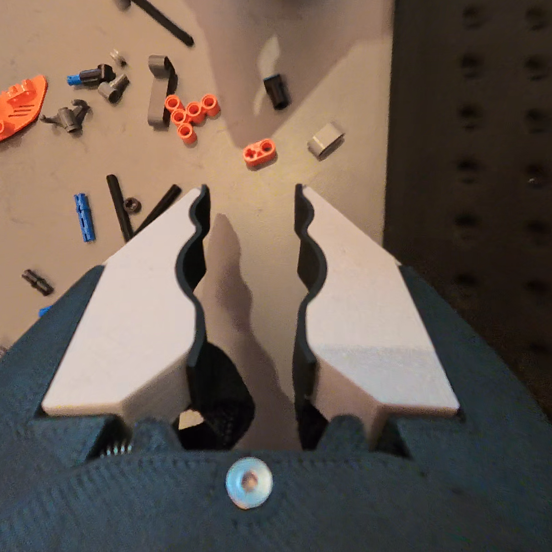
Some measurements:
Range to the grey table at column 5, row 18? Measure in cm. Use a full sentence.
By my estimate, the grey table at column 5, row 18 is 17.7 cm from the camera.
Can you estimate how far the grey table at column 5, row 18 is from the point at column 506, row 145? Measure in cm. Use a full sentence.
The vector from the point at column 506, row 145 to the grey table at column 5, row 18 has a length of 26.0 cm.
What is the depth value of the point at column 187, row 246? Measure in cm. Use a full sentence.
By my estimate, the point at column 187, row 246 is 9.8 cm from the camera.
